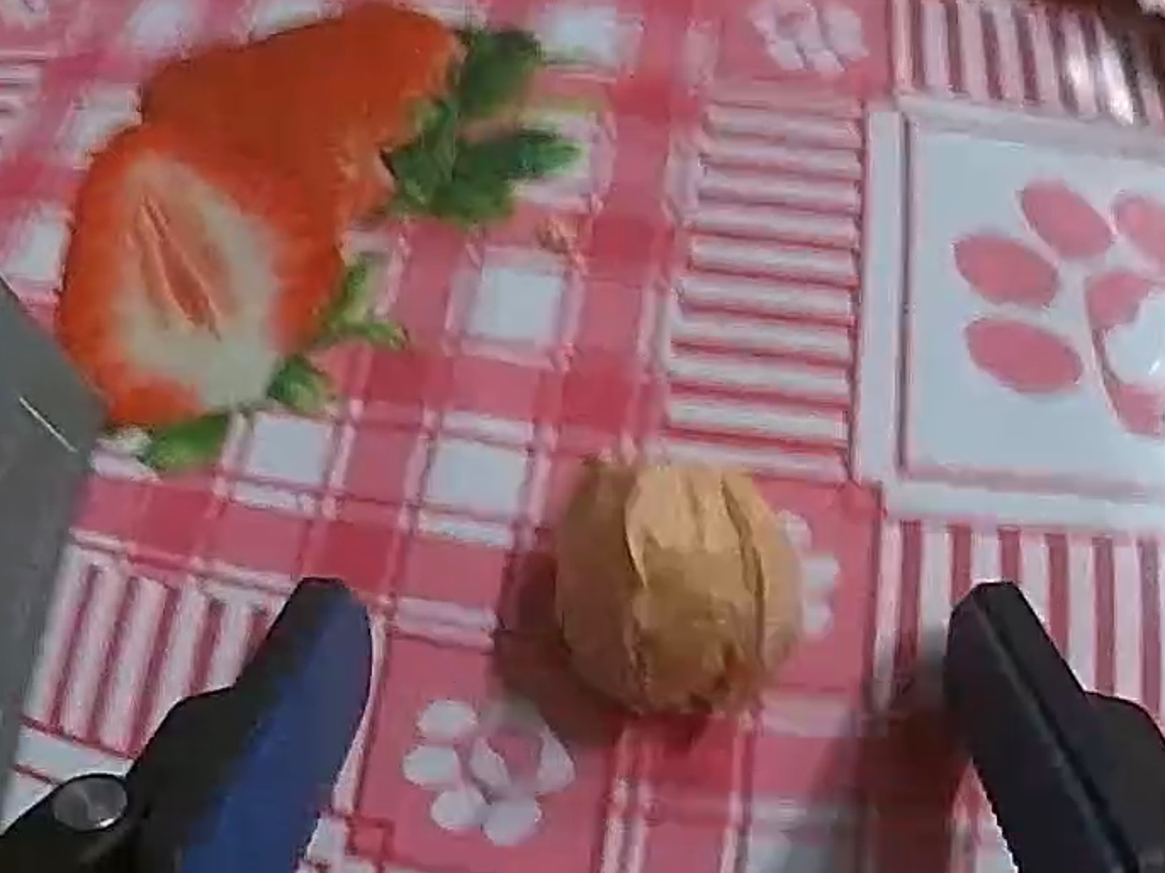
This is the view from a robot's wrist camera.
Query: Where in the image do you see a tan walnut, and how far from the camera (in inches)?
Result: 680,590, 4.3 in
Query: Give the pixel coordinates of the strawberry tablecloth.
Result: 1070,318
